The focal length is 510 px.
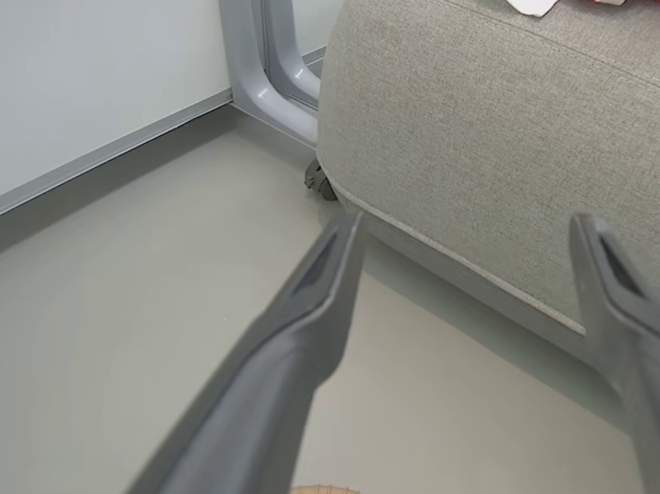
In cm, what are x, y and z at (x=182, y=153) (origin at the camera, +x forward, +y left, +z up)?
(72.6, 18.9, 12.7)

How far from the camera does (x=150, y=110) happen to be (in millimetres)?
640

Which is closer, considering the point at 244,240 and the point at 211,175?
the point at 244,240

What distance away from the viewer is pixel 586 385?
504 millimetres

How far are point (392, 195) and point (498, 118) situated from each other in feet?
0.470

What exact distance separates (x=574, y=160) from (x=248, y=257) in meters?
0.390

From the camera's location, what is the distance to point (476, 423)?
48.4 centimetres

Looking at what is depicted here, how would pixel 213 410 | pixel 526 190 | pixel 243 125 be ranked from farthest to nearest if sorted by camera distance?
1. pixel 243 125
2. pixel 526 190
3. pixel 213 410

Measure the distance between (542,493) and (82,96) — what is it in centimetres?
58.8

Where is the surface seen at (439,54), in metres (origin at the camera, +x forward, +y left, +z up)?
(0.372, -0.082, 0.147)

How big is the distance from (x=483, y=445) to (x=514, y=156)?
27.6 cm

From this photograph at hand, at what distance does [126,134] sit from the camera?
0.633 meters

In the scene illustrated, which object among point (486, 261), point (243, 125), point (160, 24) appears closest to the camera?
point (486, 261)

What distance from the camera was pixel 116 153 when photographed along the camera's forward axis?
638 millimetres

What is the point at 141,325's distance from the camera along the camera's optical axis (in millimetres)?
556

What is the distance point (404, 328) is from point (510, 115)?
278mm

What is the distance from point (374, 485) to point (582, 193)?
300 mm

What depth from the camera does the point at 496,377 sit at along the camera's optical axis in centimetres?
51.4

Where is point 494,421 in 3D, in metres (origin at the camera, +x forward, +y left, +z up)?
(0.485, -0.157, -0.169)

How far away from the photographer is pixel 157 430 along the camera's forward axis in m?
0.488

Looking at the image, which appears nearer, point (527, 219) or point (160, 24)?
point (527, 219)

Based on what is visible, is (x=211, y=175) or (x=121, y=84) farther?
(x=211, y=175)

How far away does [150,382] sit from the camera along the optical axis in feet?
1.697
